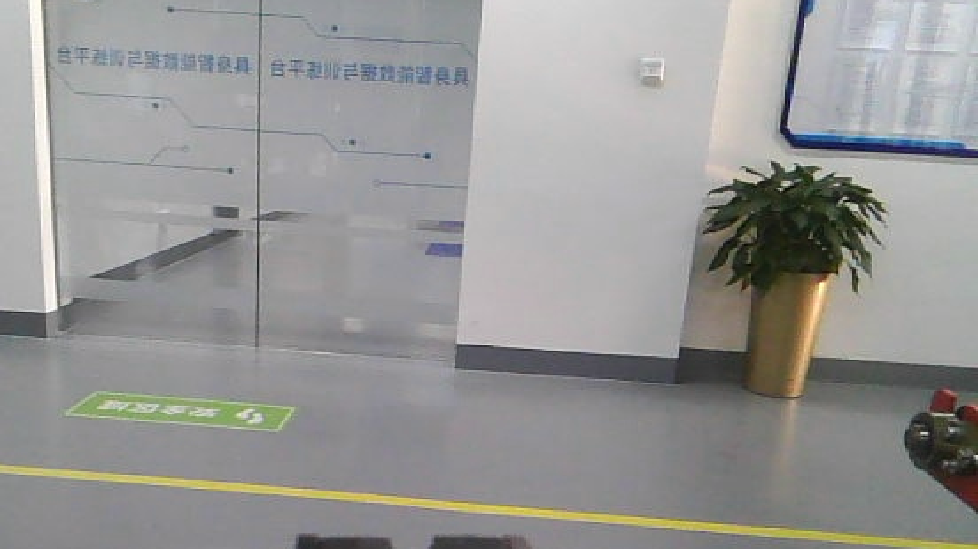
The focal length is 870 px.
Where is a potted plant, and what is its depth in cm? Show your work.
Pixel: (794, 224)
Edge pixels: (746, 385), (810, 166)
Size in pixels = √((810 − 746)² + (385 − 166)²) = 228 px
Real size ≈ 90.5 cm
Distance from the camera = focal length × real size / size in pixels = 870 × 90.5 / 228 = 345.3 cm
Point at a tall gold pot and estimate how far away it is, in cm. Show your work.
Pixel: (787, 312)
Edge pixels: (774, 395), (793, 276)
Size in pixels = √((793 − 774)² + (395 − 276)²) = 121 px
Real size ≈ 49.0 cm
Distance from the camera = focal length × real size / size in pixels = 870 × 49.0 / 121 = 352.3 cm
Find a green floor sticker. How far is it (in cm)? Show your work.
Pixel: (105, 404)
Edge pixels: (81, 403), (288, 419)
Size in pixels = √((288 − 81)² + (419 − 403)²) = 208 px
Real size ≈ 72.6 cm
Distance from the camera = focal length × real size / size in pixels = 870 × 72.6 / 208 = 303.7 cm
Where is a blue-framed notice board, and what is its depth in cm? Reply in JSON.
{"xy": [884, 46], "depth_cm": 349.0}
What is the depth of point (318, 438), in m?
2.805
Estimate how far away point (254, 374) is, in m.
3.443
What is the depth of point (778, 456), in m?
2.886
